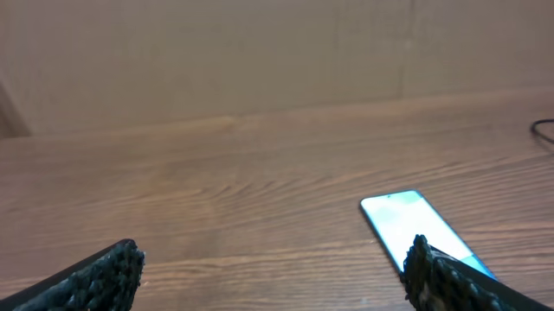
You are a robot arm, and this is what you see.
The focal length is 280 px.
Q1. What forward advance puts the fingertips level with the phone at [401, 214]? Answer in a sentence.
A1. Along the gripper's pointing direction, the phone at [401, 214] lies ahead of the fingertips by 18.3 centimetres.

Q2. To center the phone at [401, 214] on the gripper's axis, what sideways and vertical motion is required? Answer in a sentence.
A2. It's 13.9 centimetres right and 12.6 centimetres down in the gripper's frame.

